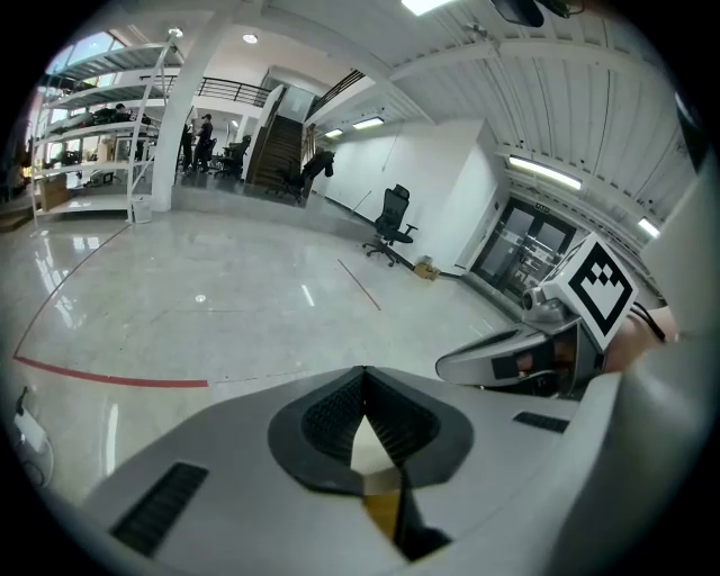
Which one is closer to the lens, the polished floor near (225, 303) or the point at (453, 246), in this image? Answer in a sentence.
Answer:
Of the point at (453, 246) and the polished floor near (225, 303), the one nearer the lens is the polished floor near (225, 303).
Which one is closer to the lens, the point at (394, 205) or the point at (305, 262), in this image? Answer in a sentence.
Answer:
Of the point at (305, 262) and the point at (394, 205), the one nearer the lens is the point at (305, 262).
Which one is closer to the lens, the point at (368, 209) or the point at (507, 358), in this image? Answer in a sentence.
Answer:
Of the point at (507, 358) and the point at (368, 209), the one nearer the lens is the point at (507, 358).
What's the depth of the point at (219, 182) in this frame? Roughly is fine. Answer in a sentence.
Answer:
The z-distance from the camera to the point at (219, 182) is 2.2 meters.
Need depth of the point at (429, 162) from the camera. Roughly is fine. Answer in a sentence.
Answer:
In camera coordinates, the point at (429, 162) has a depth of 2.4 meters.
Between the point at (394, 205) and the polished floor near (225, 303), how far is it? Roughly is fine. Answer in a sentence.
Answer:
In the real scene, the polished floor near (225, 303) and the point at (394, 205) are separated by 2.5 meters, point to point.
